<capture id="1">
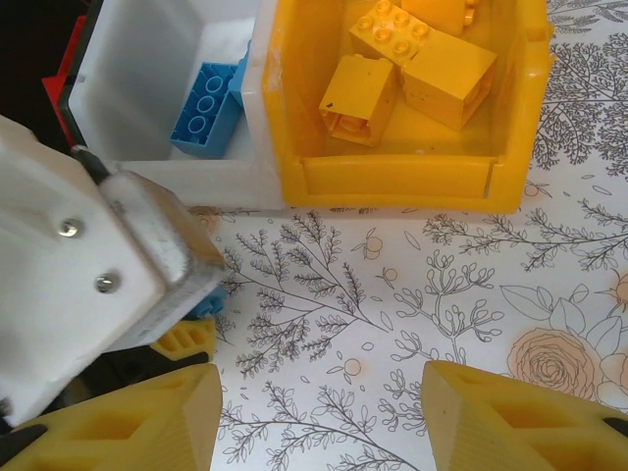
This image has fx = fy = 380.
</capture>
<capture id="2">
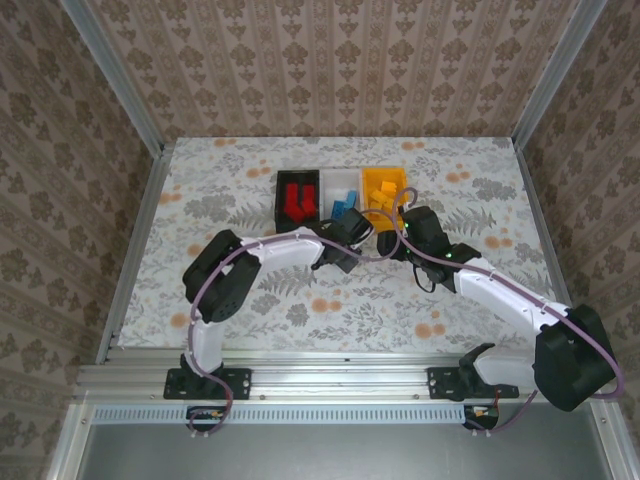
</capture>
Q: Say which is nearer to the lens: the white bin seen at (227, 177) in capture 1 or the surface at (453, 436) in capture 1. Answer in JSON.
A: {"result": "surface at (453, 436) in capture 1"}
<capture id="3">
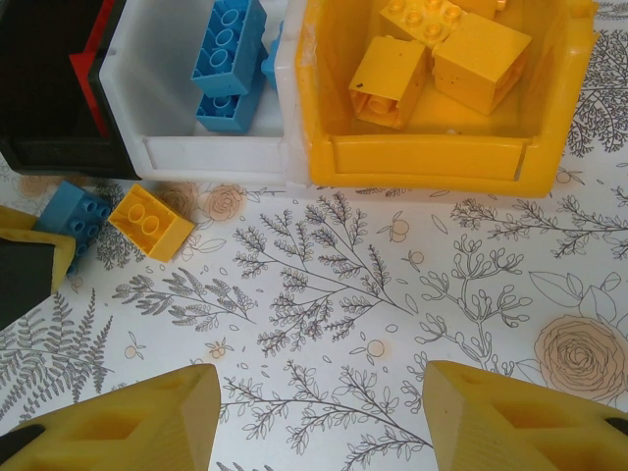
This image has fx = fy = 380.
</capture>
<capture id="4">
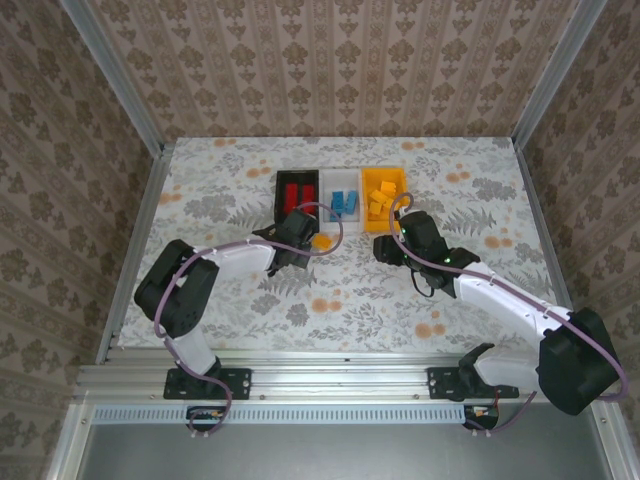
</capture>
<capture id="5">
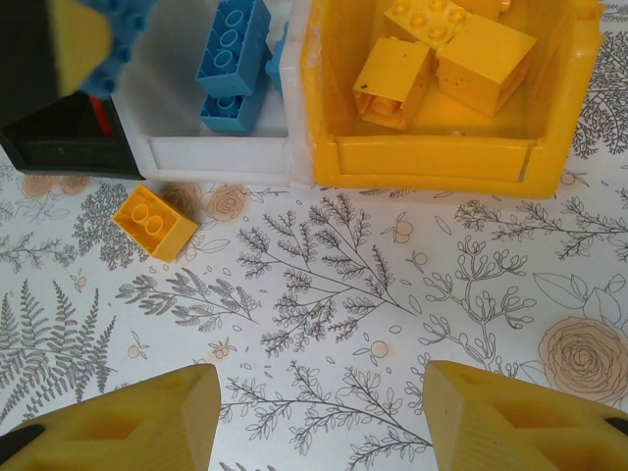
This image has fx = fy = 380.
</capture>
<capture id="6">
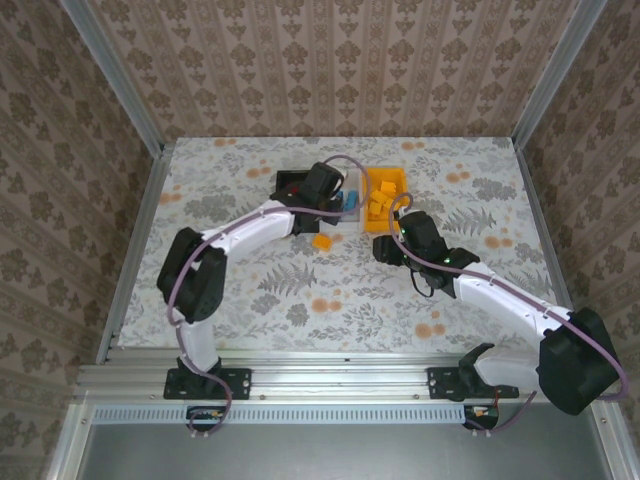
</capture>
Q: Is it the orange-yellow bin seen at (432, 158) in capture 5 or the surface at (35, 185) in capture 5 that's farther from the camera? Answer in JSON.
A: {"result": "surface at (35, 185) in capture 5"}
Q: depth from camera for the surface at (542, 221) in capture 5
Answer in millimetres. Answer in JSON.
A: {"result_mm": 202}
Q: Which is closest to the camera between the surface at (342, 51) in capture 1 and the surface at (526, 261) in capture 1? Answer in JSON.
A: {"result": "surface at (526, 261) in capture 1"}
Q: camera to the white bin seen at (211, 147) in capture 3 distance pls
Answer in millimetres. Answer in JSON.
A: {"result_mm": 224}
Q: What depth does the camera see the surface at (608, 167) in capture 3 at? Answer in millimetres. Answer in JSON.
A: {"result_mm": 200}
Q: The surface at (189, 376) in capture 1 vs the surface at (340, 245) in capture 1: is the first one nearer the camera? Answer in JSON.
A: {"result": true}
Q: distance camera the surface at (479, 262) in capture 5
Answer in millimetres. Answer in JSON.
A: {"result_mm": 205}
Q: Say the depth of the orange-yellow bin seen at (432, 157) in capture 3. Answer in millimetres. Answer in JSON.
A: {"result_mm": 187}
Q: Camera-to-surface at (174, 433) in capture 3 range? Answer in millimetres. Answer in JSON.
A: {"result_mm": 67}
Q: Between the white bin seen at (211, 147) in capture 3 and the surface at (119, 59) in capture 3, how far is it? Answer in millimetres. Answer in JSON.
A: {"result_mm": 71}
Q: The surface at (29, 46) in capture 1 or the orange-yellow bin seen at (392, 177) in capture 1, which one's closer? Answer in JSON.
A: {"result": "orange-yellow bin seen at (392, 177) in capture 1"}
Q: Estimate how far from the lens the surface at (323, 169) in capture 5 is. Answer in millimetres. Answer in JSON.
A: {"result_mm": 204}
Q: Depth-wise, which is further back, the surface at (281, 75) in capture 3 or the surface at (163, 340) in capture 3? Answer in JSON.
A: {"result": "surface at (163, 340) in capture 3"}
